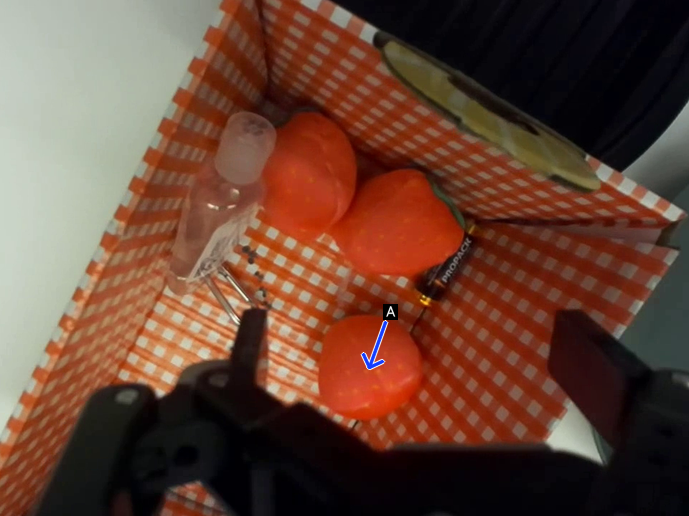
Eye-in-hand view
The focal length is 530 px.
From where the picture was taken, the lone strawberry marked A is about 0.240 m away.
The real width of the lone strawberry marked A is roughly 0.049 m.
